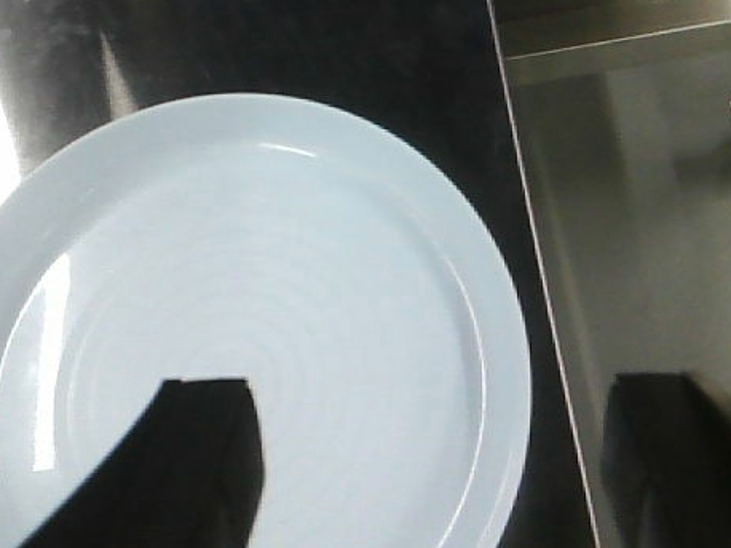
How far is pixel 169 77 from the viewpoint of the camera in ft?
0.961

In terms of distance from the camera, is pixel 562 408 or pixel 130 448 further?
pixel 562 408

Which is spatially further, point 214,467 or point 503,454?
point 503,454

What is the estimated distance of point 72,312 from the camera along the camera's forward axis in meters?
0.265

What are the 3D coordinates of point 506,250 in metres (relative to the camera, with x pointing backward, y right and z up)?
(-0.248, 0.045, 0.007)

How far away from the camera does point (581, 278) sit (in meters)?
1.061

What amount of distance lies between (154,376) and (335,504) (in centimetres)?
7.0

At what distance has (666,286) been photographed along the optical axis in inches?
40.77

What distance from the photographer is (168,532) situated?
0.286ft

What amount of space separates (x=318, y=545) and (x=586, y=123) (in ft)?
3.268

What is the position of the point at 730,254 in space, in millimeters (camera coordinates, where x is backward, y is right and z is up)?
(-1032, 484, 25)

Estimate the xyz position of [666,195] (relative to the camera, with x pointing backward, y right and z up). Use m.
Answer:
(-1.072, 0.416, 0.108)

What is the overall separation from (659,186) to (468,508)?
0.952 metres

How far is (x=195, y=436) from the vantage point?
100mm

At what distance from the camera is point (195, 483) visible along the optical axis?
3.65 inches

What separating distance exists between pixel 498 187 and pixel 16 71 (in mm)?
187

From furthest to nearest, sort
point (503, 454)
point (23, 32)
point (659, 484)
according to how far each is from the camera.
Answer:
point (23, 32)
point (503, 454)
point (659, 484)

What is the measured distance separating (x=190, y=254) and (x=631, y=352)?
862 millimetres

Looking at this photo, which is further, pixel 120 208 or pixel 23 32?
pixel 23 32

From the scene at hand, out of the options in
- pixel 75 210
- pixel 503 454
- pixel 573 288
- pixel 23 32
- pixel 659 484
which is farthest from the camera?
pixel 573 288

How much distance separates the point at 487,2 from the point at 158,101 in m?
0.125

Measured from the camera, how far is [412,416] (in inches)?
9.45

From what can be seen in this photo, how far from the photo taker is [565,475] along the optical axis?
0.233 m
